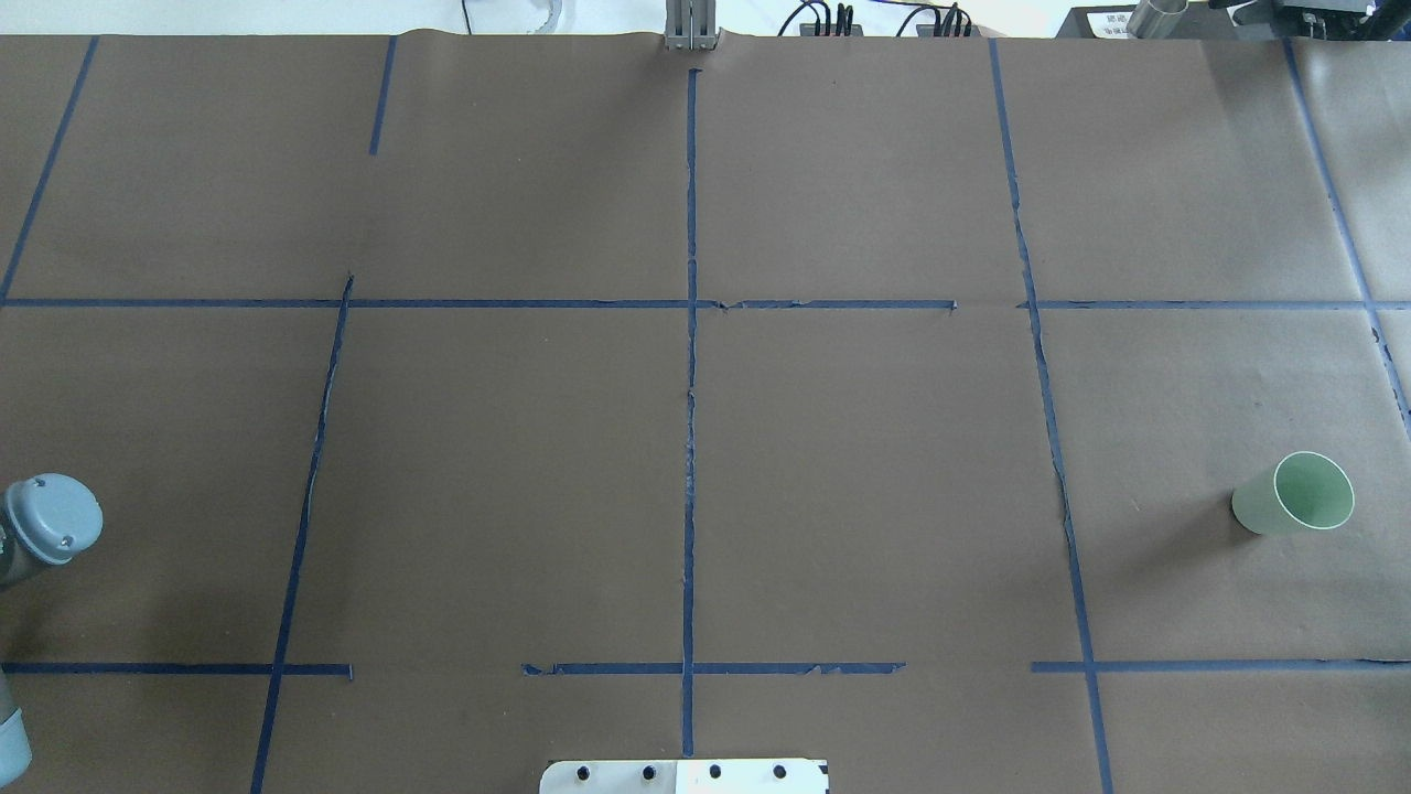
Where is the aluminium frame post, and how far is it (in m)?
(689, 24), 0.992 m
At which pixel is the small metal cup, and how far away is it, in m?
(1151, 20), 1.077 m
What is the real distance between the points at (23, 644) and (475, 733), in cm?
46.4
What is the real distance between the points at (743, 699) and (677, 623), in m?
0.10
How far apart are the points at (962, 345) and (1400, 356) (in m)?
0.51
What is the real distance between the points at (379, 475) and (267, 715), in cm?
24.8
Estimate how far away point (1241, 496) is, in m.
0.80
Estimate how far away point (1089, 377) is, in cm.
86.6
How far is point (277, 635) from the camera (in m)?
0.76
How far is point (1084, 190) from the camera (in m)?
0.96
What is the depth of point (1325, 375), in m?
0.87
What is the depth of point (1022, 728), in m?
0.74
